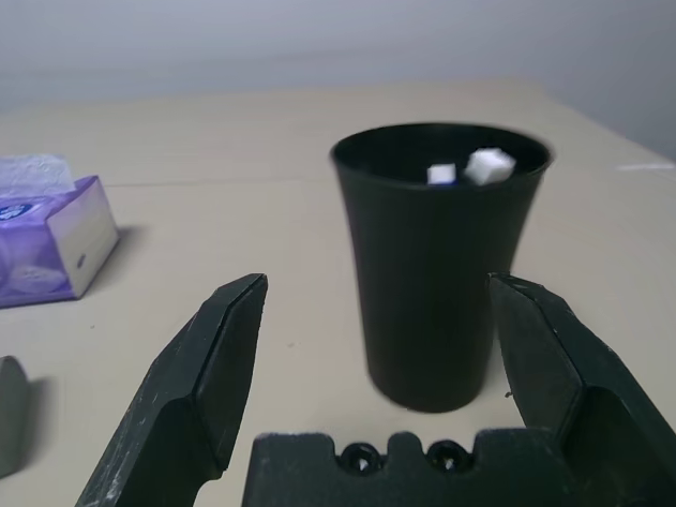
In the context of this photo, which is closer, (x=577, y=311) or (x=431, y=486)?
(x=431, y=486)

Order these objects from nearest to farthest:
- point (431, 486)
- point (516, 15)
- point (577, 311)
1. point (431, 486)
2. point (577, 311)
3. point (516, 15)

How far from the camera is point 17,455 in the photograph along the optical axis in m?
0.187

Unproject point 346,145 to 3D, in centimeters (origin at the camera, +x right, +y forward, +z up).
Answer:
(0.4, 17.9, 4.6)

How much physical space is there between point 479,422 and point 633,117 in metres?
1.426

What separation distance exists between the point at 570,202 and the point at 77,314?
0.414 m

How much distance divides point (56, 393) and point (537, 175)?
0.249m

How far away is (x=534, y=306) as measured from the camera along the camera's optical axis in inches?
3.88

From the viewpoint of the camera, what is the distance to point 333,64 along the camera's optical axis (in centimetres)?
119.9

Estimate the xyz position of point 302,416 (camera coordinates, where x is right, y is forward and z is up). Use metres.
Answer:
(-0.017, 0.200, -0.077)

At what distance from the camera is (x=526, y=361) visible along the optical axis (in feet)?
0.327

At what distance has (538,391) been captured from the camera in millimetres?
93

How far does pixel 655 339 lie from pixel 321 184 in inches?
12.67

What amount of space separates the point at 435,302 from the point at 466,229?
35 millimetres

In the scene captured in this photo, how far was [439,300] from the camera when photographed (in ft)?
0.533

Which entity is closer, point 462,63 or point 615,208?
point 615,208

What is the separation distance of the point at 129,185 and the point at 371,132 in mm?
402

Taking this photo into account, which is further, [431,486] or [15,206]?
[15,206]

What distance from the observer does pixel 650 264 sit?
297 mm

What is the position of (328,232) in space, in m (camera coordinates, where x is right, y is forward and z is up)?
(-0.008, 0.363, 0.018)

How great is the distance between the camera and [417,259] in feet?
0.503

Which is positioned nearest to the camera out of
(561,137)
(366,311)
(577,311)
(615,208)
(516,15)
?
(366,311)

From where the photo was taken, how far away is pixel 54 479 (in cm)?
17.7
